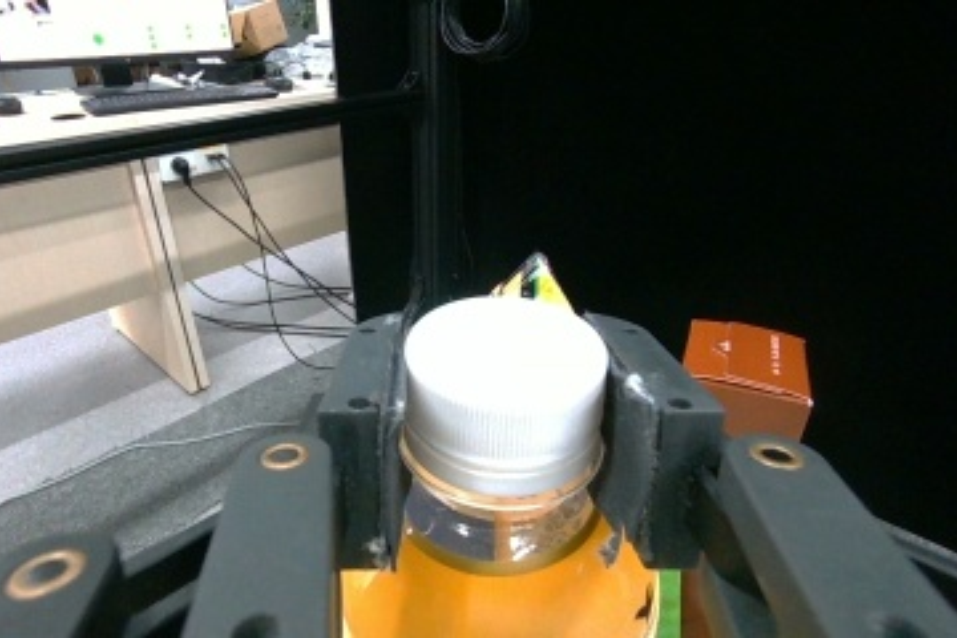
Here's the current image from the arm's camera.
Input: For moving the white cap at (503,354) to the bottle at (514,562), state the direction in the image: up or down.
Output: down
Input: Is the white cap at (503,354) broader than 1 centimeter? Return a boolean.
Output: true
